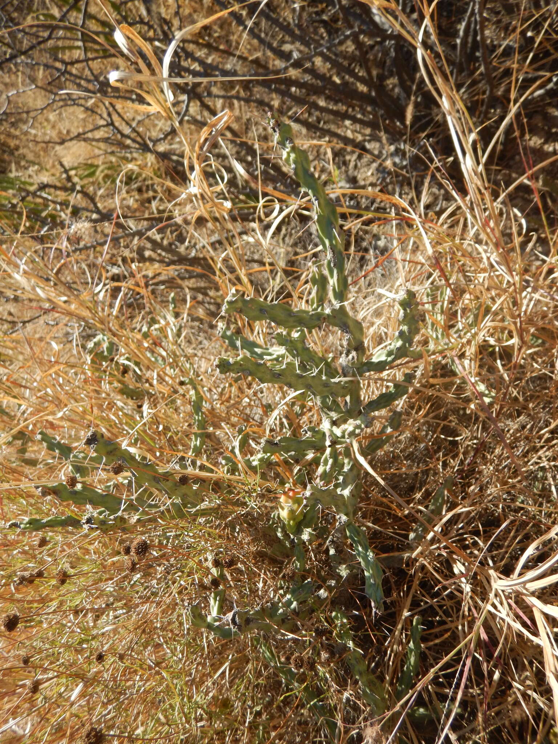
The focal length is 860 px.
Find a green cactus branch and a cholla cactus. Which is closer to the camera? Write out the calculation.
Green cactus branch: pixel (284, 376), depth ≈ 71.8 cm
Cholla cactus: pixel (317, 455), depth ≈ 80.1 cm
Comparison: 71.8 < 80.1
Answer: green cactus branch
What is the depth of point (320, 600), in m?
0.80
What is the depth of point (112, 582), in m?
0.81
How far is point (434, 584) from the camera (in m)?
0.82
